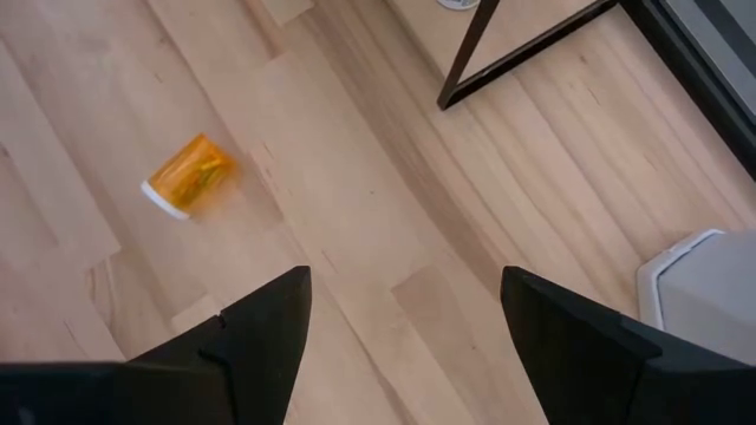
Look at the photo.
**Question:** Which sideways direction, as seen in the image, moves the gripper away from the small orange bottle at pixel x=201, y=165?
**Answer:** Right

**Question:** Hey, can you tell whether the gripper is left or right of the white cap at pixel x=148, y=190 in this picture?
**Answer:** Right

